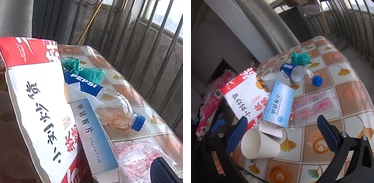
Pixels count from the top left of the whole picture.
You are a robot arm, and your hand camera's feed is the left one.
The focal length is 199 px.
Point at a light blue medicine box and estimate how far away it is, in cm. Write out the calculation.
Pixel: (96, 136)
Edges: (82, 146), (106, 138)
Size in pixels = √((106 − 82)² + (146 − 138)²) = 25 px
Physical size ≈ 3.1 cm
Depth = focal length × physical size / size in pixels = 199 × 3.1 / 25 = 24.7 cm
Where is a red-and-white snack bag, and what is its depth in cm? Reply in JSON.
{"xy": [43, 117], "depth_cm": 18.0}
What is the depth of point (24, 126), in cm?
15.2
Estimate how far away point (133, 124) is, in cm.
35.2
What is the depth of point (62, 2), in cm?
99.8
